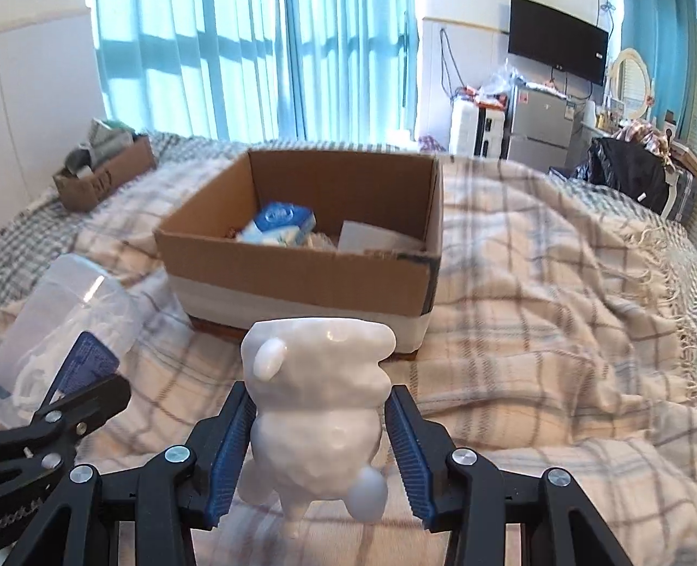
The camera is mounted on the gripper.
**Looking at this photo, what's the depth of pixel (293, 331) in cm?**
It's 9.6cm away.

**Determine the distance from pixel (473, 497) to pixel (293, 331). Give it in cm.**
My estimate is 6.6cm.

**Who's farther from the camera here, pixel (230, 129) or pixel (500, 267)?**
Pixel (230, 129), by depth.

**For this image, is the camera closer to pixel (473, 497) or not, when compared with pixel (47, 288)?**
yes

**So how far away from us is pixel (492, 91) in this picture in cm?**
Approximately 166.8cm.

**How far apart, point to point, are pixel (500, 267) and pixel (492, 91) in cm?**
189.5cm

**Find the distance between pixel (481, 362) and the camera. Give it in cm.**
Pixel (481, 362) sits about 23.6cm away.

